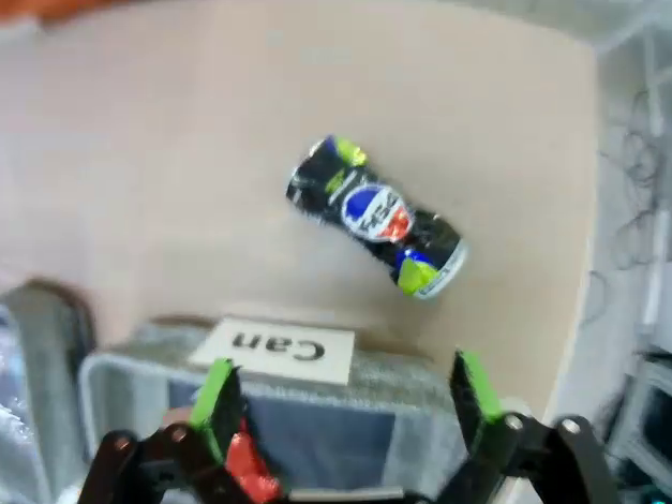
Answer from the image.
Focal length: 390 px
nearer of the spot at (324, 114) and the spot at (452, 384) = spot at (452, 384)
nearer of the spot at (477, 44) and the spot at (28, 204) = spot at (477, 44)
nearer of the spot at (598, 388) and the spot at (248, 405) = spot at (248, 405)
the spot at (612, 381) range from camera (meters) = 1.143
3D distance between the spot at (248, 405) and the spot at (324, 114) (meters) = 0.256
